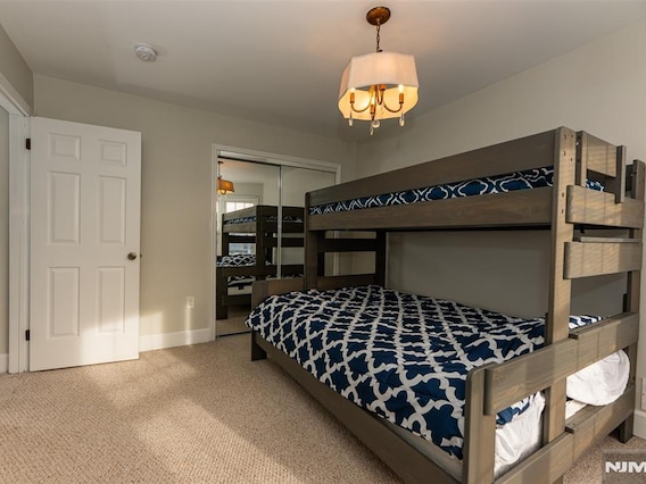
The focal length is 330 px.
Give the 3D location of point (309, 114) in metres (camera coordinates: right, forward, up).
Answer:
(-0.13, 3.19, 1.23)

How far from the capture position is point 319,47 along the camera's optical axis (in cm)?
209

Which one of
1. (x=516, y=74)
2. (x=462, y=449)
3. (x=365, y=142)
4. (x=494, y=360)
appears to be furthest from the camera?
(x=365, y=142)

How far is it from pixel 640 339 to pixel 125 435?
2784 mm

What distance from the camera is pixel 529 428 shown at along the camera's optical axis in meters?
1.23

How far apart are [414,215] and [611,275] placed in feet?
4.02

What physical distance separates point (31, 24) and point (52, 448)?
92.1 inches

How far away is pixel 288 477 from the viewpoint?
56.2 inches

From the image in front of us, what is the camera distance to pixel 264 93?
276 centimetres

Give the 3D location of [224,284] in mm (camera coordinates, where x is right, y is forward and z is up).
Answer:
(-1026, 3400, -443)

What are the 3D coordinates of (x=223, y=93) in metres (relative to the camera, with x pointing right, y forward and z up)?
(-0.84, 2.76, 1.25)

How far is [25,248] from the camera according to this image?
2342mm

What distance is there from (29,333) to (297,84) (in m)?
2.76

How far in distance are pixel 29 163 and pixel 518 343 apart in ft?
10.7

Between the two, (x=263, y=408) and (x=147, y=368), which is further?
(x=147, y=368)

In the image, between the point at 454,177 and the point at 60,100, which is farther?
the point at 60,100

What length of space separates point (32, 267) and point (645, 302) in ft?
12.8

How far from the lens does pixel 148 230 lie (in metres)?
2.91

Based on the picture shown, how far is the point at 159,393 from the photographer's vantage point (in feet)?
7.02

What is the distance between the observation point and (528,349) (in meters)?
1.38

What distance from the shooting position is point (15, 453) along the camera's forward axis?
1505 millimetres

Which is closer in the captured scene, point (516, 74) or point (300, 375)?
point (300, 375)

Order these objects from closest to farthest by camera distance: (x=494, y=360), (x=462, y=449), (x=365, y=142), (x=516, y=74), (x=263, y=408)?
1. (x=462, y=449)
2. (x=494, y=360)
3. (x=263, y=408)
4. (x=516, y=74)
5. (x=365, y=142)
